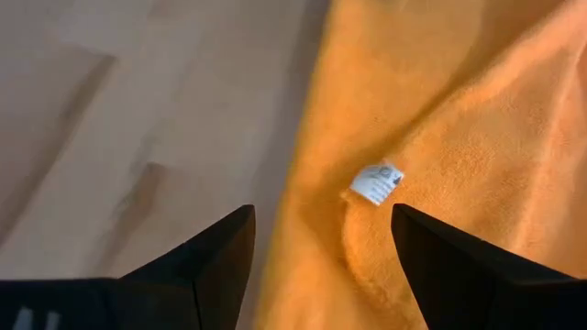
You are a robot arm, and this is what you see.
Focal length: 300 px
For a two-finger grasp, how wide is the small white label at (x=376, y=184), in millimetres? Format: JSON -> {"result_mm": 18}
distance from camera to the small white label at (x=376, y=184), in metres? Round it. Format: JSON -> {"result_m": 0.14}
